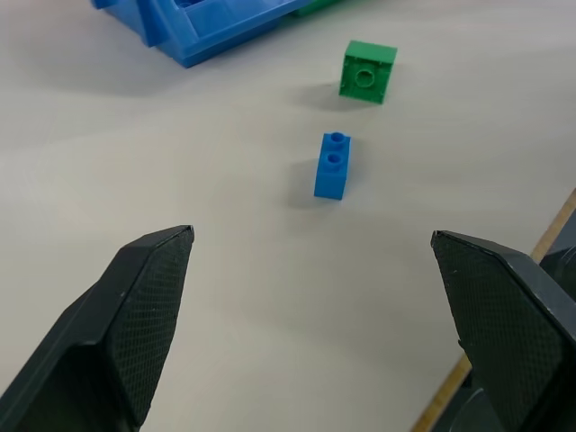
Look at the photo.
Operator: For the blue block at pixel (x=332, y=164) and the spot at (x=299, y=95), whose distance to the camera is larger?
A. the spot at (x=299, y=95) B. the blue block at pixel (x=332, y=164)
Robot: A. the spot at (x=299, y=95)
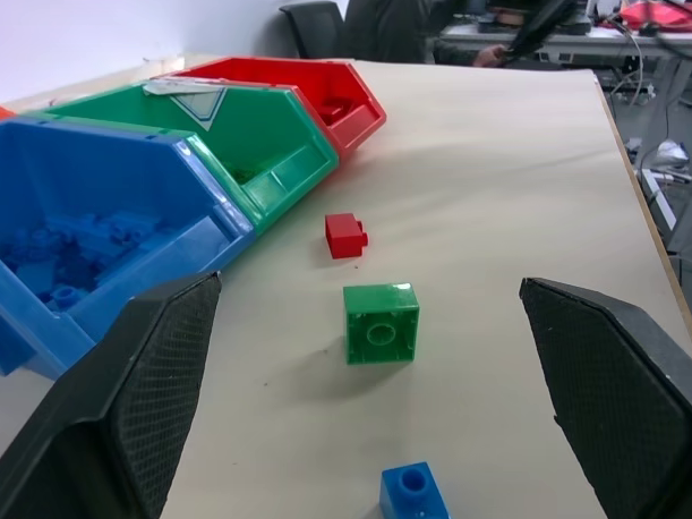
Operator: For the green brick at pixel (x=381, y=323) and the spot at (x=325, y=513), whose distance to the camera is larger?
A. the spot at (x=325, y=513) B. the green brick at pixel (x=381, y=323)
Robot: B. the green brick at pixel (x=381, y=323)
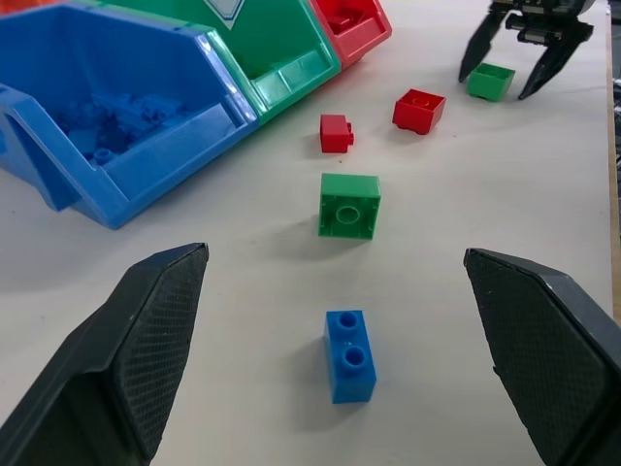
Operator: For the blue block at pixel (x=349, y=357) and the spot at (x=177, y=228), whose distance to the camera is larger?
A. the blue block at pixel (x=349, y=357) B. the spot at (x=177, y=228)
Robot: B. the spot at (x=177, y=228)
